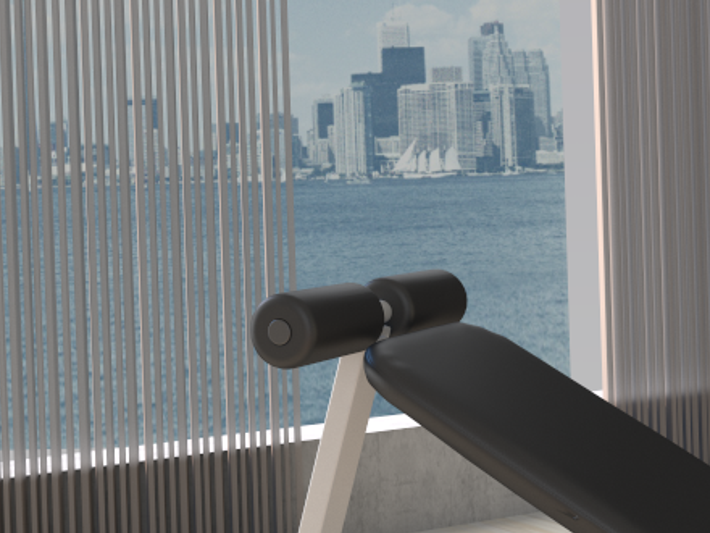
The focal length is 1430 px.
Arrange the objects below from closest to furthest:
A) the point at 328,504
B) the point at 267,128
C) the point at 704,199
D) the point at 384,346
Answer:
the point at 384,346
the point at 328,504
the point at 267,128
the point at 704,199

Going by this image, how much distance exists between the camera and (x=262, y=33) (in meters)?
3.25

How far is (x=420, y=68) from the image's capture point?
32474 mm

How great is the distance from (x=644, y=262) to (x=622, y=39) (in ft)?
1.96

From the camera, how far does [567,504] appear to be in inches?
57.2

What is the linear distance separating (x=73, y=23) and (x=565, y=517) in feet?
6.26

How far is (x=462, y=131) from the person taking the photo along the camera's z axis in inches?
1284

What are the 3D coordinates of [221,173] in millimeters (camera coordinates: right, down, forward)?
(-300, -209, 3208)

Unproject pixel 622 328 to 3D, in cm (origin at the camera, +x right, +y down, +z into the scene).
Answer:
(69, 16, 386)

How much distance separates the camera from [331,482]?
174 centimetres

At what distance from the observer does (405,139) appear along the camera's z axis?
32542 mm

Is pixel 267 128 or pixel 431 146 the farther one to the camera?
pixel 431 146

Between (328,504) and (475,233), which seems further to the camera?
(475,233)

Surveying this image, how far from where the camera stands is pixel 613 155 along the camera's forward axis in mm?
3832

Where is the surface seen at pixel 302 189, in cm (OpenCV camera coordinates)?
(-120, -174, 3249)

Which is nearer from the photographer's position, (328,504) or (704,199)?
(328,504)

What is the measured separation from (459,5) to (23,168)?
30.2m

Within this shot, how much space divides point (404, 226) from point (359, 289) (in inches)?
1222

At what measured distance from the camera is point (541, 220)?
3278 centimetres

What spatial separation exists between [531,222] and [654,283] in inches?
1143

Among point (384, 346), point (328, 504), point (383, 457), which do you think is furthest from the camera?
point (383, 457)

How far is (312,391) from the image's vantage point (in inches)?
1289

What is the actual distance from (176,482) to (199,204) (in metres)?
0.64
